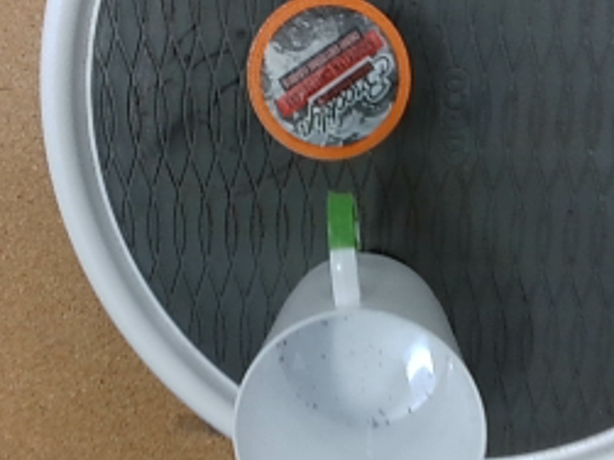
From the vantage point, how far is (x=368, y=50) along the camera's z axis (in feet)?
0.747

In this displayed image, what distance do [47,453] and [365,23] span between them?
0.421m

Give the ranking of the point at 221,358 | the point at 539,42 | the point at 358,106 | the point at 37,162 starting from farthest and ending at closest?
1. the point at 37,162
2. the point at 221,358
3. the point at 539,42
4. the point at 358,106

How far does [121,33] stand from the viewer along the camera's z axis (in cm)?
27.7

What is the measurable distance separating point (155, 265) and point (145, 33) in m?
0.088

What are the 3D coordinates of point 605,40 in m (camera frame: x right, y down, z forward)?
(0.106, -0.067, 0.261)

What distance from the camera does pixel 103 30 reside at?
0.278 metres

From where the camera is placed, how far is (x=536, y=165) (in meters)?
0.274

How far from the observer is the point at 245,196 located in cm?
28.8

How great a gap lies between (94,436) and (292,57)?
378 mm

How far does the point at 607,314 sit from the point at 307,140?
0.138 m

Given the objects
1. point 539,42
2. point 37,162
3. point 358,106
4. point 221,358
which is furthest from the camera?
point 37,162

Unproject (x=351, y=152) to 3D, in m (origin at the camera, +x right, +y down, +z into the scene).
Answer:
(0.014, -0.025, 0.236)

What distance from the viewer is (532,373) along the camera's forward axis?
0.291 m

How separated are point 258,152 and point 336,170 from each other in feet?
0.100

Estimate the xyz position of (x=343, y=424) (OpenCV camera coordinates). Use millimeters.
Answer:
(14, 74, 286)

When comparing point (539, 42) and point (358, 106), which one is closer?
point (358, 106)

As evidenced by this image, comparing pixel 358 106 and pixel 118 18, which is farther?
pixel 118 18

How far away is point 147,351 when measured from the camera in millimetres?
293

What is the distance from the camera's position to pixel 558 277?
282mm

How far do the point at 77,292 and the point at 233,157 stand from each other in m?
0.254

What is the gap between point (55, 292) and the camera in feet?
1.635

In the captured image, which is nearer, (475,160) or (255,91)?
(255,91)
